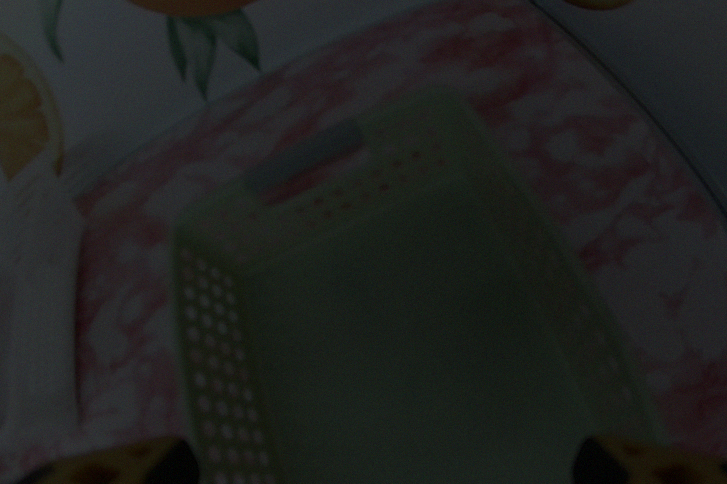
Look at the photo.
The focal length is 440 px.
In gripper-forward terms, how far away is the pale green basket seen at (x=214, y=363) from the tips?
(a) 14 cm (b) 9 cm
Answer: a
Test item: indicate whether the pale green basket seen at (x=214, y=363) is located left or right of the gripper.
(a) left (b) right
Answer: a
